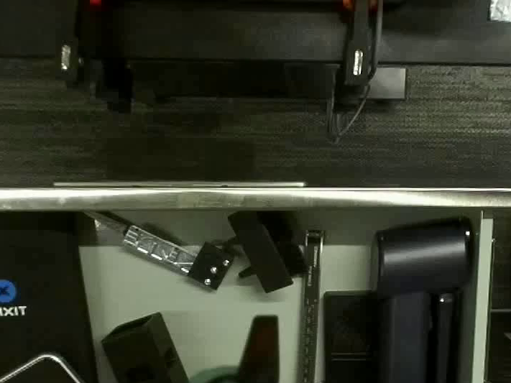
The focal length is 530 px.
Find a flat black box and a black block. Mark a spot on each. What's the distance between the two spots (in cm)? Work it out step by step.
Flat black box: at (4, 338), depth ≈ 46.8 cm
Black block: at (145, 356), depth ≈ 45.9 cm
Gap in the image plane ≈ 12.9 cm
Depth gap = 46.8 - 45.9 = 0.9 cm
Distance = sqrt(gap in the image plane^2 + depth gap^2) = sqrt(12.9^2 + 0.9^2) = 12.9 cm
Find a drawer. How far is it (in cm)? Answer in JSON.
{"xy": [291, 199], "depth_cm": 41.4}
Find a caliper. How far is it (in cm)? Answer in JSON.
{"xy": [310, 317], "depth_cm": 50.0}
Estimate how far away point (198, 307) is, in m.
0.50
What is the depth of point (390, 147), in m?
1.27
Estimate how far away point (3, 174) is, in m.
1.25
